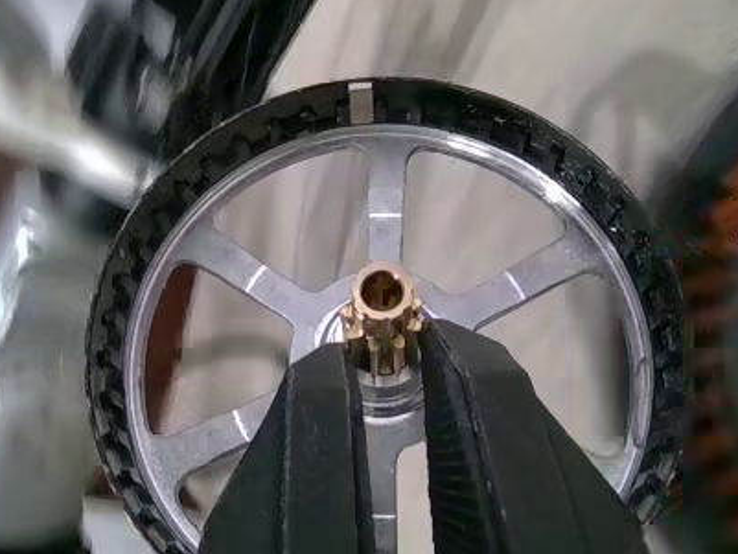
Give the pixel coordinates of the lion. I can't spot any lion.
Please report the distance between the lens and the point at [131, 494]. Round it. Roughly 11cm from the viewpoint.
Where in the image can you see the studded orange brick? I don't see a studded orange brick.
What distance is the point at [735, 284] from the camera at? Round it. Roughly 13cm.
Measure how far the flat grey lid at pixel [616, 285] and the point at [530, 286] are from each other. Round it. I can't find the flat grey lid in this picture.
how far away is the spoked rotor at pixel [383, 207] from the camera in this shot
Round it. 12cm from the camera.
